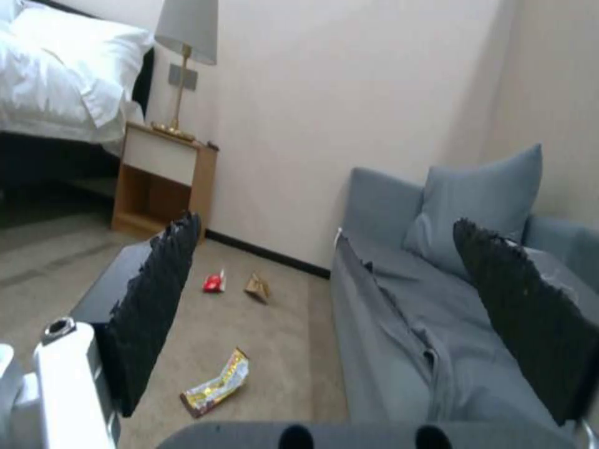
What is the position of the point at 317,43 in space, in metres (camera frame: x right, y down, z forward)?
(0.104, -0.838, 1.875)

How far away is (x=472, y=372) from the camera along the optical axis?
0.508m

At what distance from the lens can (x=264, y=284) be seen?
1.404 m

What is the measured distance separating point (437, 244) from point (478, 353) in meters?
0.946

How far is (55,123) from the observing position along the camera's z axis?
1.162m

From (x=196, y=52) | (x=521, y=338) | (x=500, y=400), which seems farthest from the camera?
(x=196, y=52)

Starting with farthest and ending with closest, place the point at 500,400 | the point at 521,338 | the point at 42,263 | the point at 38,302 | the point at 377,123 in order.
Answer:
the point at 377,123
the point at 42,263
the point at 38,302
the point at 500,400
the point at 521,338

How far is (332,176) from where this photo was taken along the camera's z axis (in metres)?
1.949

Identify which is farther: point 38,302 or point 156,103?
point 156,103

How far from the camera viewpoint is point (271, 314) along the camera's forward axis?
1.317m

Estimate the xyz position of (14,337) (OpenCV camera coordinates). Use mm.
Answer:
(-725, 214, 765)

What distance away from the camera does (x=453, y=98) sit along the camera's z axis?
1887 millimetres

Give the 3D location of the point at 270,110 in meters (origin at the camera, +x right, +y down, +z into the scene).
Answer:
(-0.193, -0.545, 1.924)

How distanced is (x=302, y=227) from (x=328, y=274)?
0.288m

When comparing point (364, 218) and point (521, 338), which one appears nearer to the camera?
point (521, 338)

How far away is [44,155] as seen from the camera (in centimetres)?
120.5

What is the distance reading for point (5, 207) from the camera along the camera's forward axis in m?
1.461

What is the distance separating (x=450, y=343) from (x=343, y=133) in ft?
4.845

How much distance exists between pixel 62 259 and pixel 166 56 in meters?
1.160

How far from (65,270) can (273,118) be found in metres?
1.244

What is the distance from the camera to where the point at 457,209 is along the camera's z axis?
4.744 ft

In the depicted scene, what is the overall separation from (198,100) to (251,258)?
2.716 ft

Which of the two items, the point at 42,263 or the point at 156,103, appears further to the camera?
the point at 156,103
